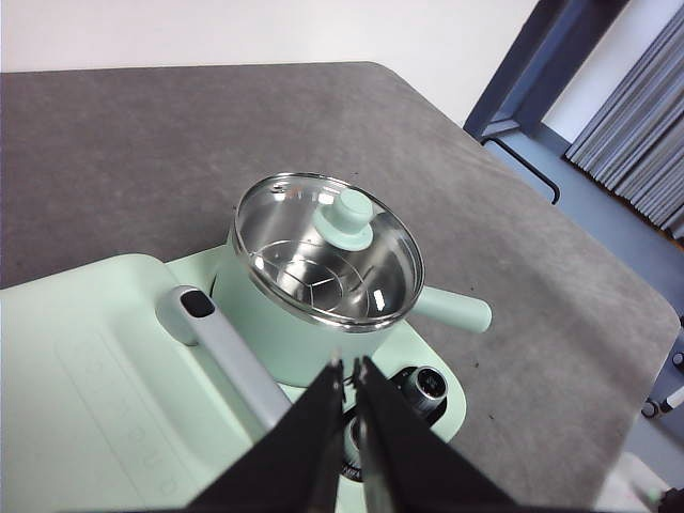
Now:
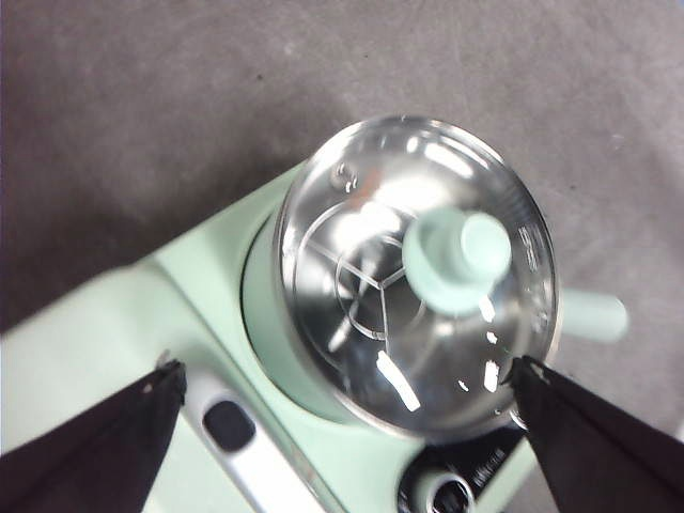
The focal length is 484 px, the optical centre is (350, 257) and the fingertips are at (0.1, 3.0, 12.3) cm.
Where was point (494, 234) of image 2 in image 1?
[362, 200]
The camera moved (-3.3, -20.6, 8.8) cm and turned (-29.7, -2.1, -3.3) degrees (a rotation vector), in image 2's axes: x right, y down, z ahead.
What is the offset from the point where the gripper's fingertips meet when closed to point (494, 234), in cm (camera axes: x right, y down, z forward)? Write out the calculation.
In image 1: (362, 200)
Lens distortion: small
Without the rotation = (362, 200) rotated by (29.7, 2.1, 3.3) degrees = (398, -99)
Shift in y = -99 - 234 = -333 px
Pixels from centre = -99 - 257 = -356 px
Depth = (focal length · move down - pixels from centre · move ahead) / shift = (484 · (-20.6) - (-356) · 8.8) / (-333) = (-9970.4 - (-3132.8)) / (-333) = -6837.6 / (-333) = 20.5 cm
Right of the camera = (x - centre x) · depth / focal length = (494 - 350) · 20.5 / 484 = 6.1 cm
Down from the camera = (y - centre y) · depth / focal length = (234 - 257) · 20.5 / 484 = -1.0 cm
From the fingertips = (right, down, depth) - fingertips = (6.1, -1.0, 20.5) - (0.1, 3.0, 12.3) = (6.0, -4.0, 8.2) cm
Would the fingertips close on that exact spot? no
